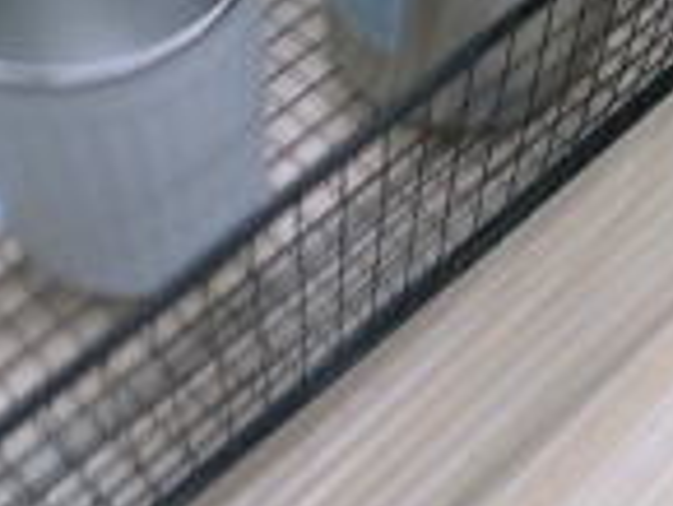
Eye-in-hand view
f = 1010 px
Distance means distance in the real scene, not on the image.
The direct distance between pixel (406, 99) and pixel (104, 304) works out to 13.2 cm.
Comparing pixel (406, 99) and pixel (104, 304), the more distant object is pixel (104, 304).
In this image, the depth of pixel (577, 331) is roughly 30.4 cm.
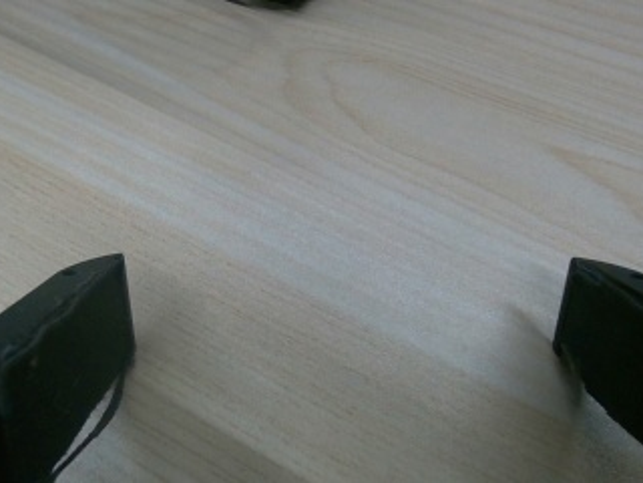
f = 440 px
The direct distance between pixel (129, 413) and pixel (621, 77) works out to 16.8 cm.
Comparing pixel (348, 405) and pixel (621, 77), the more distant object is pixel (621, 77).
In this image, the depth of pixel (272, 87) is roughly 13.3 cm.
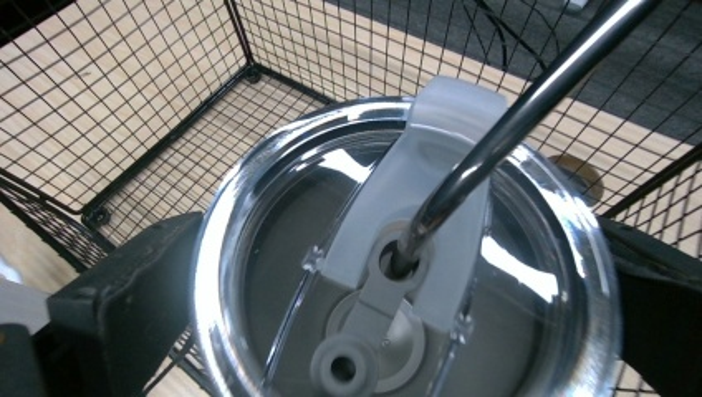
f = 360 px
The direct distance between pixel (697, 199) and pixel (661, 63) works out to 124.7 cm.
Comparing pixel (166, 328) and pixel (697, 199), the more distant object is pixel (697, 199).
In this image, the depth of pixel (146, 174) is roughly 29.9 cm.
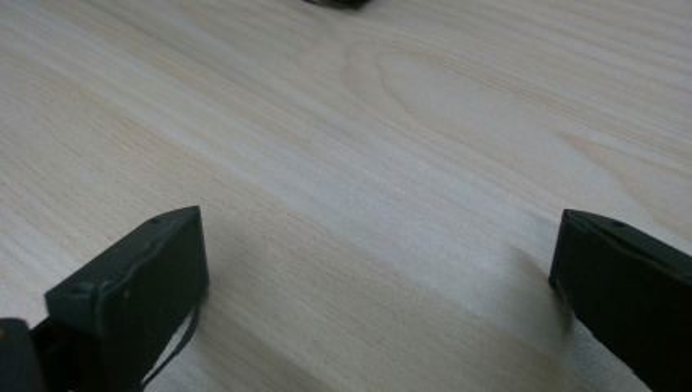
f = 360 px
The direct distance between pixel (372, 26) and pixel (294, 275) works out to 10.6 cm.
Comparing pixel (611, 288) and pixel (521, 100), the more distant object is pixel (521, 100).
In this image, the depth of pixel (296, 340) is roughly 9.0 cm.
